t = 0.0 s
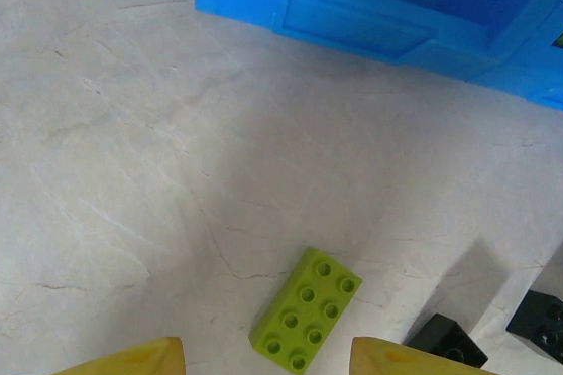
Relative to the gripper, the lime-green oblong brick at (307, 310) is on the right.
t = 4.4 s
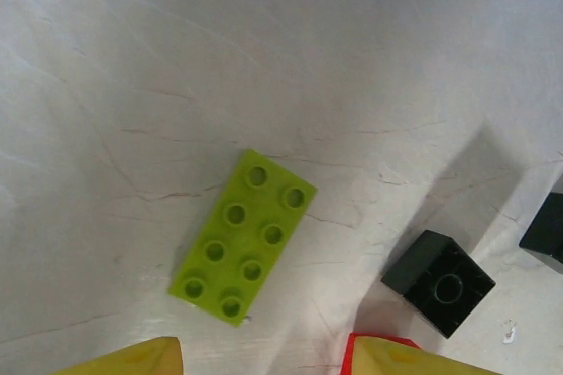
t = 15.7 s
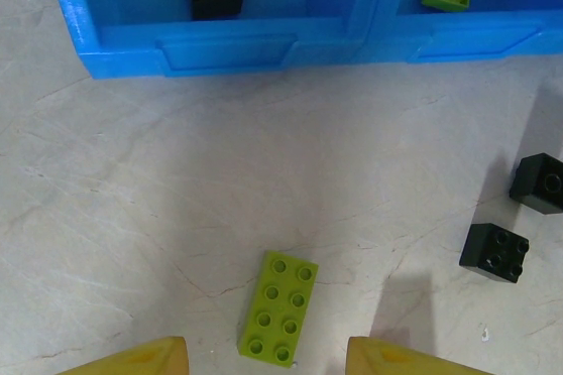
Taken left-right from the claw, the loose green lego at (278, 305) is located 0.3 inches right.
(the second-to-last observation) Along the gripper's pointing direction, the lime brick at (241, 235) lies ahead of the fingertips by 2.4 inches.
